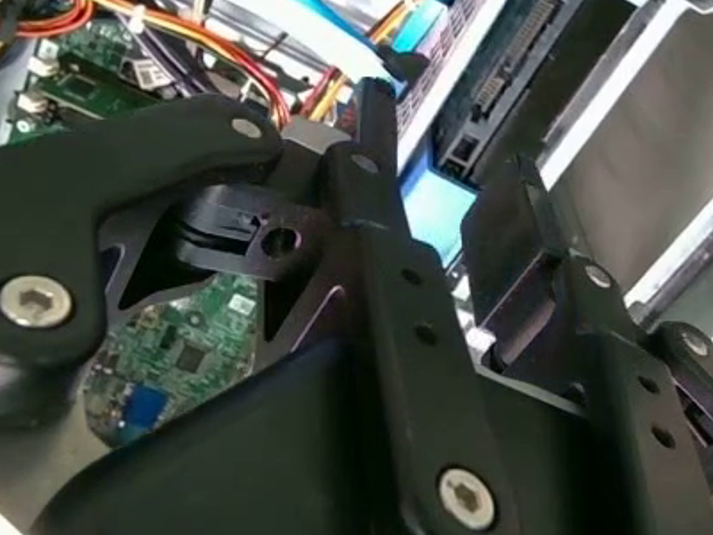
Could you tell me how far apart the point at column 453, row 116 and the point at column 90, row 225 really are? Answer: 13.6 centimetres
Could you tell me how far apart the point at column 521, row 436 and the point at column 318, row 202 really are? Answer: 4.8 centimetres
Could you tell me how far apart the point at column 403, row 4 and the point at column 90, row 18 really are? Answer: 13.4 centimetres
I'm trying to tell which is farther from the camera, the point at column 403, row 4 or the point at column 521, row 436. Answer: the point at column 403, row 4
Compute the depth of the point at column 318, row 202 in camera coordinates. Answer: 11.2 centimetres
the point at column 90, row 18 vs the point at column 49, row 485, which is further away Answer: the point at column 90, row 18
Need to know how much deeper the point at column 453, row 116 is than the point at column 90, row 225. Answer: 11.7 centimetres
